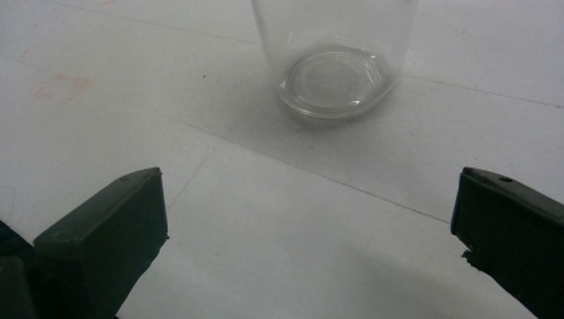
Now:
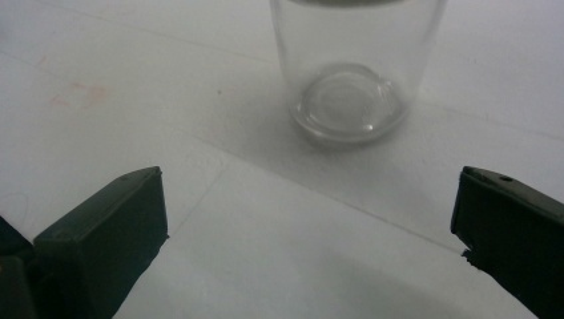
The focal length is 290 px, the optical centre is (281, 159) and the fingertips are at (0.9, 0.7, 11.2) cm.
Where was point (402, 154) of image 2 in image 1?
[390, 128]
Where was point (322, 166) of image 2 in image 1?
[309, 144]
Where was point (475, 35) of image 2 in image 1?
[462, 5]
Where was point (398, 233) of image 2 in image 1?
[387, 206]
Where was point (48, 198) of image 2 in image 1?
[35, 190]
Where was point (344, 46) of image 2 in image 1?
[326, 21]
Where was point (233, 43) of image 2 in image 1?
[216, 26]
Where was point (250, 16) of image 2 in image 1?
out of view
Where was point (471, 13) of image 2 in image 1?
out of view
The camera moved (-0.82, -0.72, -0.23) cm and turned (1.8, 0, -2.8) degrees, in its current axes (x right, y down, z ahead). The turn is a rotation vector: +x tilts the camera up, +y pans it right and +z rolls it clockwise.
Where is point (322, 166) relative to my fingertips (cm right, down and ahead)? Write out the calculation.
Match in image 1: (309, 144)
Lens distortion: small
With the camera's turn undone = (309, 144) rotated by (-1.8, 0, 2.8) degrees = (309, 155)
Disparity in x = 309 − 322 = -13 px
Pixels from centre = 309 − 281 = 28 px
Depth = (focal length × move right − pixels from centre × move ahead) / disparity = (290 × (-0.82) − 28 × (-0.23)) / (-13) = (-237.8 − (-6.44)) / (-13) = -231.36 / (-13) = 17.8 cm
Right of the camera = (x − centre x) × depth / focal length = (322 − 281) × 17.8 / 290 = 2.5 cm
Down from the camera = (y − centre y) × depth / focal length = (166 − 159) × 17.8 / 290 = 0.4 cm
From the fingertips = (right, down, depth) − fingertips = (2.5, 0.4, 17.8) − (0.9, 0.7, 11.2) = (1.6, -0.3, 6.6) cm
Between the fingers? no
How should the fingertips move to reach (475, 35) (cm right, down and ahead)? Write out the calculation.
Match in image 1: (462, 5)
Lens distortion: small, but the point shifts too little to triangulate reliably
Depth ≈ 23.9 cm
Right of the camera ≈ 16.2 cm
Down from the camera ≈ -10.3 cm
From the fingertips = (right, down, depth) − fingertips = (16.2, -10.3, 23.9) − (0.9, 0.7, 11.2) = (15.3, -11.0, 12.7) cm
Between the fingers? no
